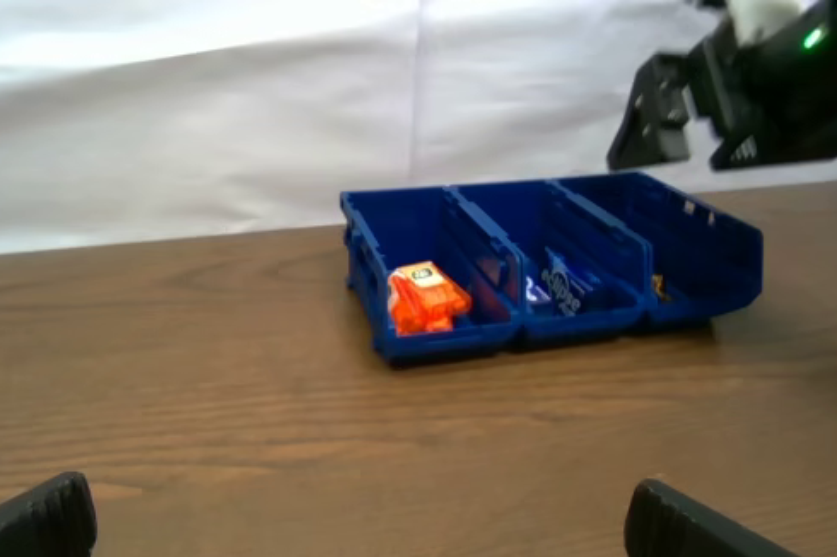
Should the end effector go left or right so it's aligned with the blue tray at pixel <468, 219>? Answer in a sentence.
To center on the blue tray at pixel <468, 219>, the arm must translate right.
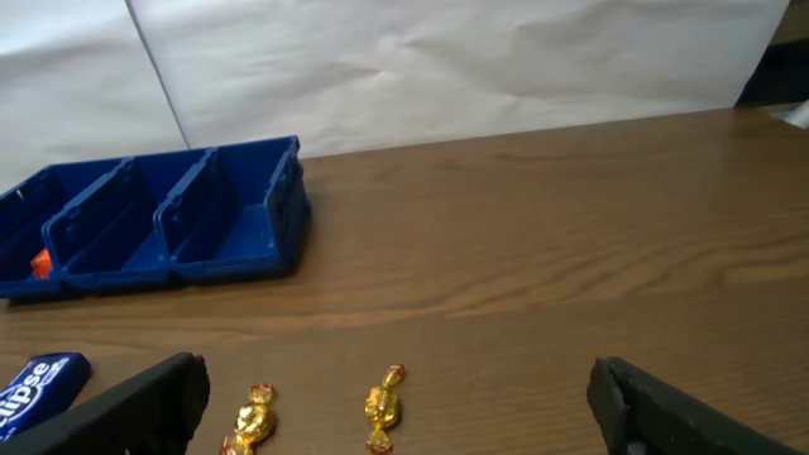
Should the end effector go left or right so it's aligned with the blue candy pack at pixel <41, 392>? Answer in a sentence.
To center on the blue candy pack at pixel <41, 392>, the arm must translate left.
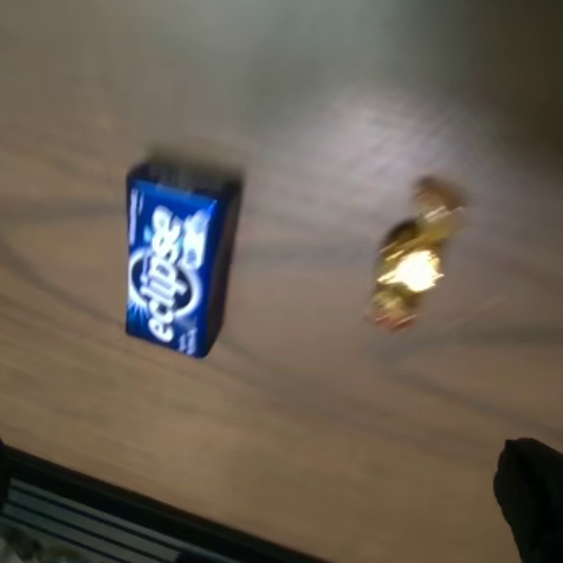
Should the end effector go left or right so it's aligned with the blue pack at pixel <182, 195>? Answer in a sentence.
To center on the blue pack at pixel <182, 195>, the arm must translate left.
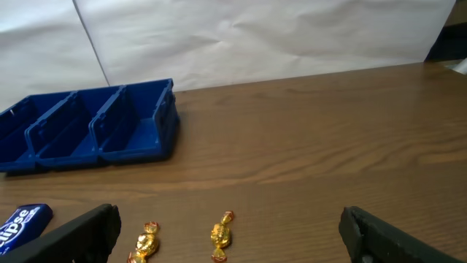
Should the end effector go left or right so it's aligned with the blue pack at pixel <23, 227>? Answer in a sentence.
To center on the blue pack at pixel <23, 227>, the arm must translate left.
